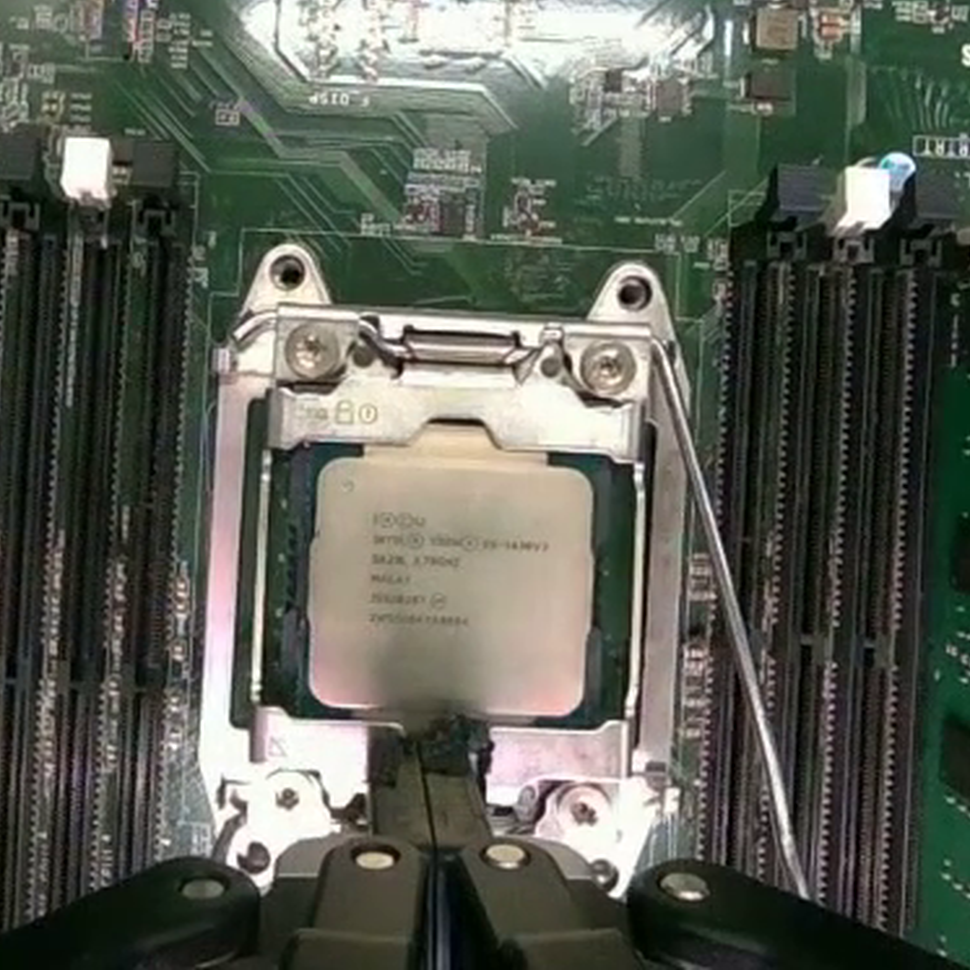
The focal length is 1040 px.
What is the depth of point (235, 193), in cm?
16.9
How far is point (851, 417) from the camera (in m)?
0.164
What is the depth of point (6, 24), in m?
0.169
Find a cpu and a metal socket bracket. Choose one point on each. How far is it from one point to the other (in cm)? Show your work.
Cpu: at (456, 576), depth ≈ 15.9 cm
Metal socket bracket: at (271, 583), depth ≈ 16.5 cm
Gap in the image plane ≈ 2.9 cm
Depth gap = 16.5 − 15.9 = 0.6 cm
Distance = √(gap in the image plane² + depth gap²) = √(2.9² + 0.6²) = 3.0 cm
